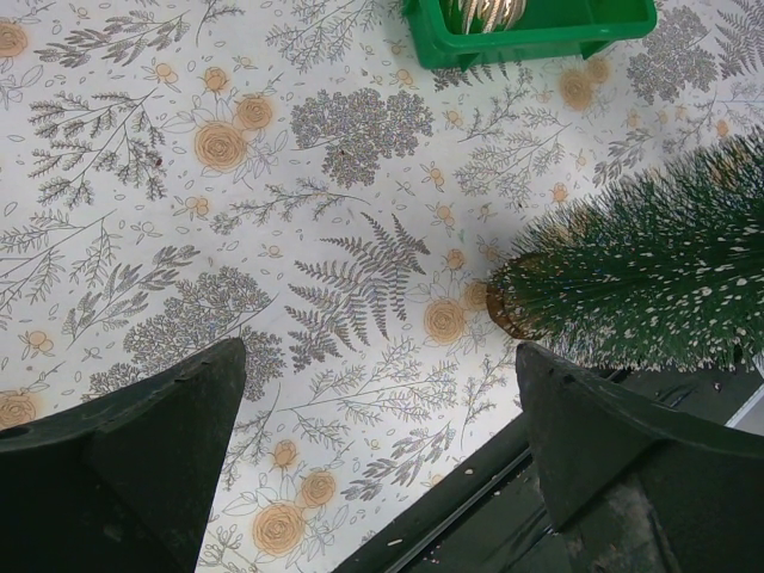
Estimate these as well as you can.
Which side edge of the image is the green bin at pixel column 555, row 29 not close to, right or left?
left
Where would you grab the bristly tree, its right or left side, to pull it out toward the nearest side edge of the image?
right
